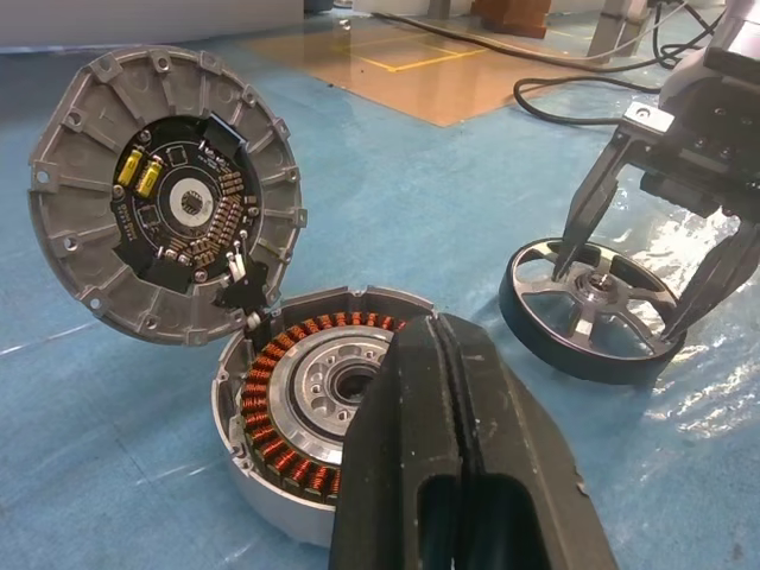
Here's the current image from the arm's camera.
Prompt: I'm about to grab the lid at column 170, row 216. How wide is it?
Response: About 8.6 centimeters, judging by the image.

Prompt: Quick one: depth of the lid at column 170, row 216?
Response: About 14.6 centimeters.

